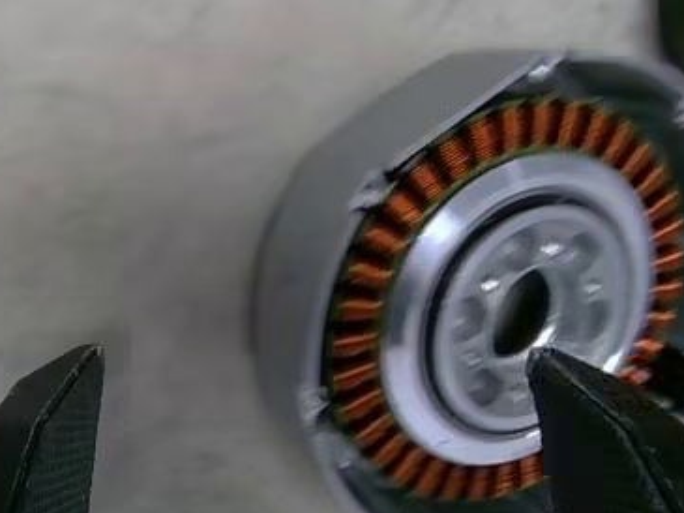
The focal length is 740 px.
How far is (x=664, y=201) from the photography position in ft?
0.438

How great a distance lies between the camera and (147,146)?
10.5cm

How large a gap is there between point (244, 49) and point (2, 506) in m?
0.072

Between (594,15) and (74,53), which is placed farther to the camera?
(594,15)

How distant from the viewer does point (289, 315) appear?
0.111m

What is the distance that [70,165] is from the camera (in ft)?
0.329

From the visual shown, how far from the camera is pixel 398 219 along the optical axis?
4.28 inches

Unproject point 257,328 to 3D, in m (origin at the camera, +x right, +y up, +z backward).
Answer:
(-0.014, -0.012, -0.119)

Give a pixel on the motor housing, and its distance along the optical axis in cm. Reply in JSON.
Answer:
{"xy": [495, 304], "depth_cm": 12.0}

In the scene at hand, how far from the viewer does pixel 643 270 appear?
13.4 cm

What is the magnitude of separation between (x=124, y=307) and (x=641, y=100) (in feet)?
0.289

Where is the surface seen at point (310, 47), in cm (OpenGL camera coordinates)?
(-0.5, 3.2, -11.5)

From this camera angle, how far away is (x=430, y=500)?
0.125 meters

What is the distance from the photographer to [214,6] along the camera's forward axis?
4.13 inches

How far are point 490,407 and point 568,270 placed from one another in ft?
0.084
